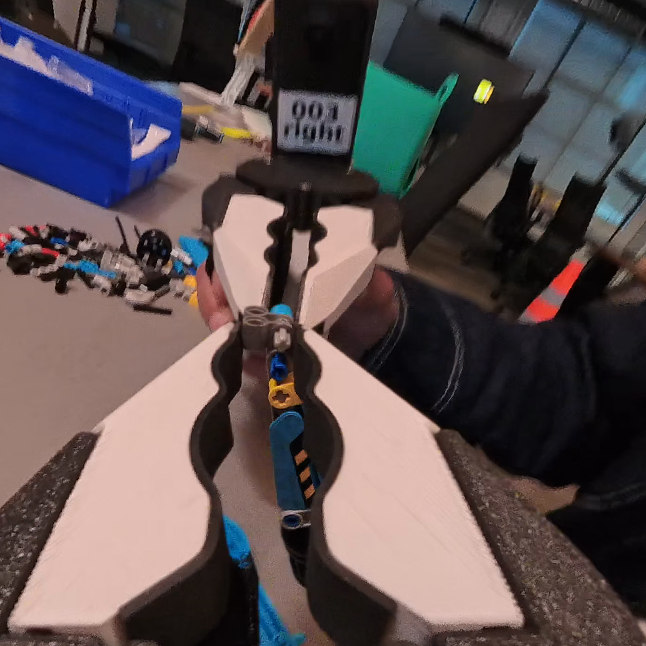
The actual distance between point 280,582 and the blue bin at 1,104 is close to 51.0 centimetres.
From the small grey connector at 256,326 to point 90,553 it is 8.7 centimetres.
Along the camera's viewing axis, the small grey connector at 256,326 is 14.5 centimetres out.
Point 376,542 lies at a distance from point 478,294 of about 416.2 centimetres.
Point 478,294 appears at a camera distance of 406.1 centimetres.
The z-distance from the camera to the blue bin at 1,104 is 48.4 centimetres.
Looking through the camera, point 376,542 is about 7.1 centimetres away.
